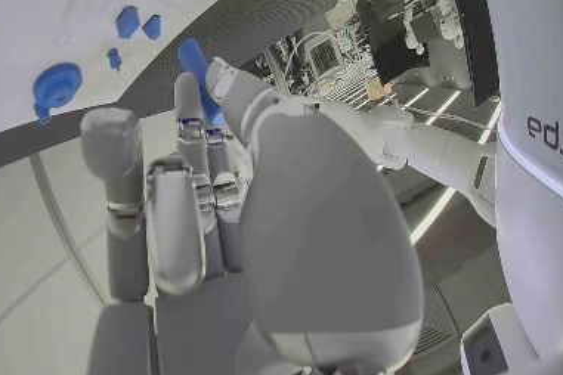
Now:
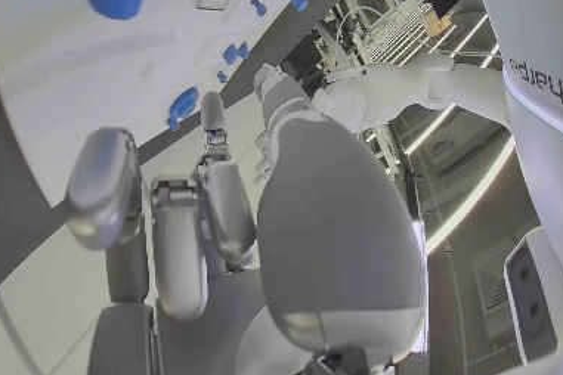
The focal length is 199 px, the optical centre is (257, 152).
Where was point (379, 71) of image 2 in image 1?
[333, 109]
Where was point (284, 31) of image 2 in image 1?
[231, 38]
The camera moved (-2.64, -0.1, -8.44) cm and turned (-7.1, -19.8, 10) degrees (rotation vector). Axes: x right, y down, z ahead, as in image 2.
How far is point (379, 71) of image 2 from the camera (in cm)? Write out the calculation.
Same point in image 1: (333, 109)
Lens distortion: too large to triangulate
Estimated depth ≈ 34.5 cm
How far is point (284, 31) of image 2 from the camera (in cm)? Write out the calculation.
Same point in image 1: (231, 38)
Lens distortion: too large to triangulate
Estimated depth ≈ 44.7 cm
